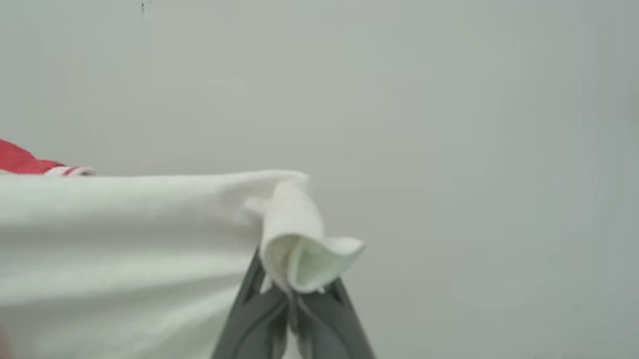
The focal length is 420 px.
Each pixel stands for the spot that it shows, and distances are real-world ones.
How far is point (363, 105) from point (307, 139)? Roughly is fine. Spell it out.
Eighty-three millimetres
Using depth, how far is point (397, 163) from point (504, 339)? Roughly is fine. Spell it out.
Two hundred ninety-eight millimetres
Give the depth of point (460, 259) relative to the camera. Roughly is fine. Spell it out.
Five hundred sixty-five millimetres
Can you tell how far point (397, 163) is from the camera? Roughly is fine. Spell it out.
Five hundred forty-five millimetres
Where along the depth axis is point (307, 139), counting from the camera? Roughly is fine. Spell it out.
Five hundred fifty-one millimetres
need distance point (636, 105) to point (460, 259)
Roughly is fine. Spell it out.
Two hundred sixty-seven millimetres
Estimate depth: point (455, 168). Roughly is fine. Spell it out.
Five hundred thirty-eight millimetres
